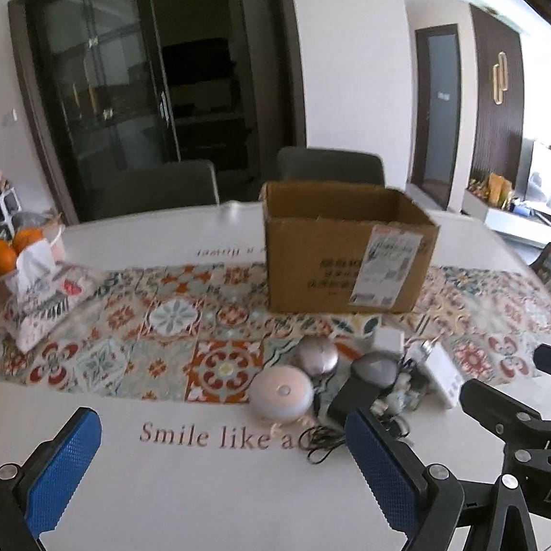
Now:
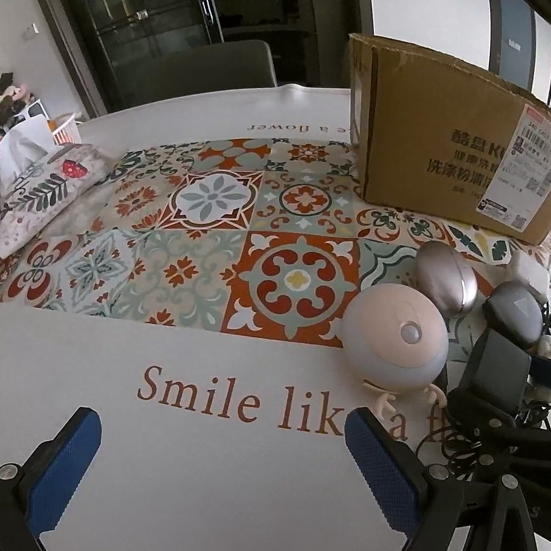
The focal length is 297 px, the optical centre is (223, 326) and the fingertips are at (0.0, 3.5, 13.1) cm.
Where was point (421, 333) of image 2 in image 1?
[290, 390]
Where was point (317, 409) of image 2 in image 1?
[239, 436]
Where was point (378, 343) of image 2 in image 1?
[266, 398]
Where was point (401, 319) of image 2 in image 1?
[279, 384]
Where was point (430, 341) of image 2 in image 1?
[296, 393]
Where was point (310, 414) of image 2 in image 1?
[236, 439]
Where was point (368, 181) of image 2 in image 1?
[270, 300]
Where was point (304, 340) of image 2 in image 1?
[230, 402]
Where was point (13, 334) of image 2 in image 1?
[42, 408]
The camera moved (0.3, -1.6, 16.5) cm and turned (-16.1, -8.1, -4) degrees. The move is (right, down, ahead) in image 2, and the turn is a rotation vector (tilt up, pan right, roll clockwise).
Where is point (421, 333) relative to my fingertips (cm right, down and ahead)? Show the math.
Same point in image 1: (290, 390)
Lens distortion: too large to triangulate
Depth by eye ≈ 13.9 cm
Right of the camera ≈ 11.1 cm
Down from the camera ≈ 0.4 cm
From the fingertips = (right, down, depth) − fingertips = (11.1, 0.4, 13.9) − (0.0, 3.5, 13.1) = (11.1, -3.1, 0.8) cm
Between the fingers? no
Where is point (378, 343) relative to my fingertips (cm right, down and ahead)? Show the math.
Same point in image 1: (266, 398)
Lens distortion: too large to triangulate
Depth by eye ≈ 14.7 cm
Right of the camera ≈ 8.6 cm
Down from the camera ≈ 1.0 cm
From the fingertips = (right, down, depth) − fingertips = (8.6, 1.0, 14.7) − (0.0, 3.5, 13.1) = (8.6, -2.5, 1.6) cm
Between the fingers? no
